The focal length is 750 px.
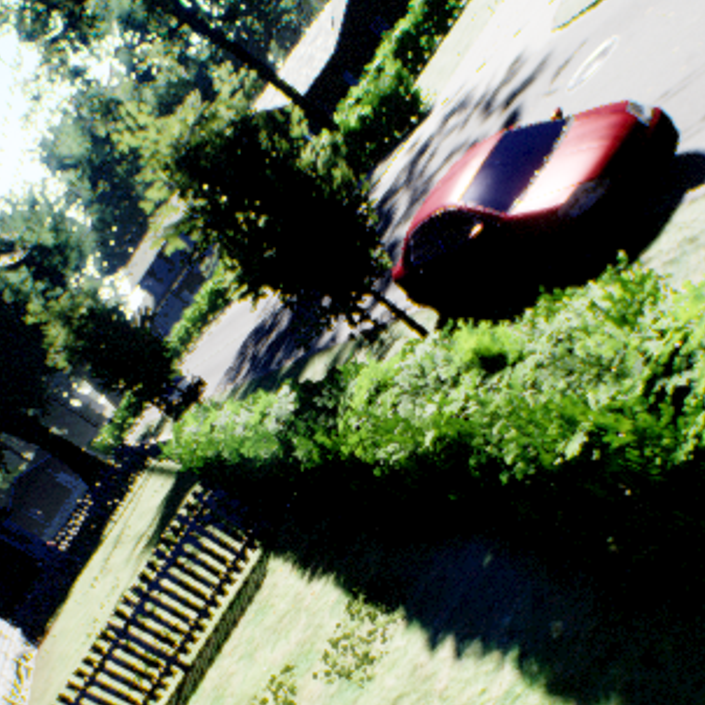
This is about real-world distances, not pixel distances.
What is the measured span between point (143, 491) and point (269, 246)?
2579cm

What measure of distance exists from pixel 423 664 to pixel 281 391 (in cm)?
500

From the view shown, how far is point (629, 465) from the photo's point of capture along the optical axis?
4061 mm

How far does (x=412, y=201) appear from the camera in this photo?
22.5m

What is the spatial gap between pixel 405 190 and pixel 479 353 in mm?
19955

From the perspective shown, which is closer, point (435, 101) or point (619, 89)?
point (619, 89)

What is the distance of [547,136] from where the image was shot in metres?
10.2

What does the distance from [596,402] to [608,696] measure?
2159mm

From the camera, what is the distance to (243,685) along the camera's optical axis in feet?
32.3

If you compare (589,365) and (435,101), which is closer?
(589,365)

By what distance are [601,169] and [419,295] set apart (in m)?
4.11

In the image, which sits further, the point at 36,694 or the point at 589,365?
the point at 36,694

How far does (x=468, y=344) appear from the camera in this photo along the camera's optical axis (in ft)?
18.9

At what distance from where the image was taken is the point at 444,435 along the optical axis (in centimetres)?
556

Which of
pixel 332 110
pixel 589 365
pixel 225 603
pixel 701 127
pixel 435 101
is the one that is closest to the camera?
pixel 589 365

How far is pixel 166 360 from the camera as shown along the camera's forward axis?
2834cm

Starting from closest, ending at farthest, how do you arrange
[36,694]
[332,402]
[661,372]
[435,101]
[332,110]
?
[661,372]
[332,402]
[36,694]
[435,101]
[332,110]

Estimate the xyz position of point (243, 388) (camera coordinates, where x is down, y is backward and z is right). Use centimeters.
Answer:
(147, -2697, -389)

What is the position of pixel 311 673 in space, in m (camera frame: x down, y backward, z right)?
(3.86, -8.40, -0.49)

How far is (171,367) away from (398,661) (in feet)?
77.2

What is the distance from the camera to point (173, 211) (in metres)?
11.5

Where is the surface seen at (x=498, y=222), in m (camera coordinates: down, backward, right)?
(-1.51, -9.83, 1.82)

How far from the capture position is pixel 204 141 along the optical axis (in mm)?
11087
